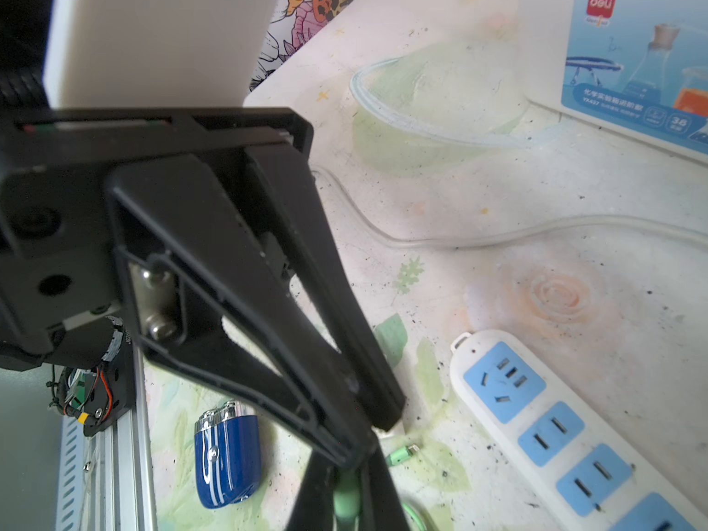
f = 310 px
The electric shaver near 227,452 — how wide is it in reality?
1: 10.6 centimeters
2: 5.3 centimeters

2

Is the electric shaver near 227,452 or the white power strip near 559,433 the nearer one?
1: the white power strip
2: the electric shaver

1

